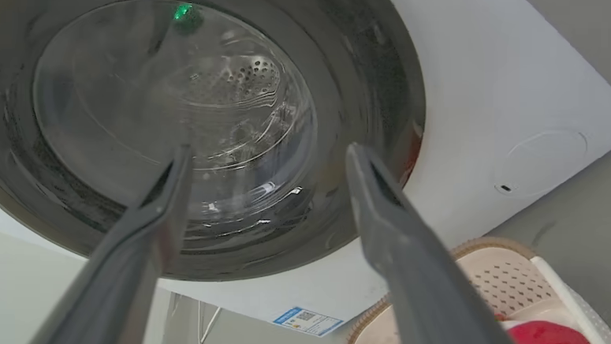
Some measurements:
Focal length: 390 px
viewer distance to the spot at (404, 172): 42.9 cm.
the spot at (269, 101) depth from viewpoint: 45.4 cm.
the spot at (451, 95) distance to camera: 43.2 cm.
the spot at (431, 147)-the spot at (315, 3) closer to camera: The spot at (315, 3).
